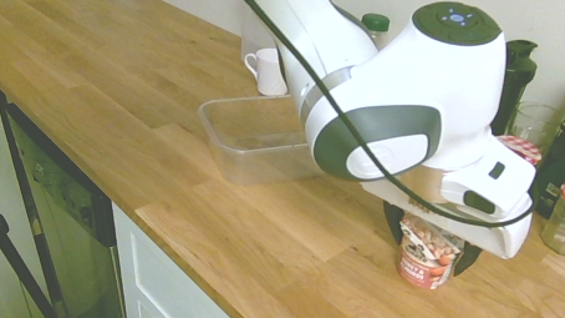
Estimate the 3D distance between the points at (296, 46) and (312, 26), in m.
0.023
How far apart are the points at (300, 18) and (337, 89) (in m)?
0.085
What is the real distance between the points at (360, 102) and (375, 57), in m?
0.042
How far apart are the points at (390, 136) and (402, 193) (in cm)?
18.9
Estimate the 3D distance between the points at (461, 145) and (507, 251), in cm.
14.1
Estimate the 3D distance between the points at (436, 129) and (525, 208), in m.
0.153
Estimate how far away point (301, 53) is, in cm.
45.7
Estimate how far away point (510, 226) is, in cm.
47.0
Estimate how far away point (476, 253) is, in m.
0.558
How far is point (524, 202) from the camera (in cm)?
47.9
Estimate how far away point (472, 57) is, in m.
0.372
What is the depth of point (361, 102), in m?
0.390
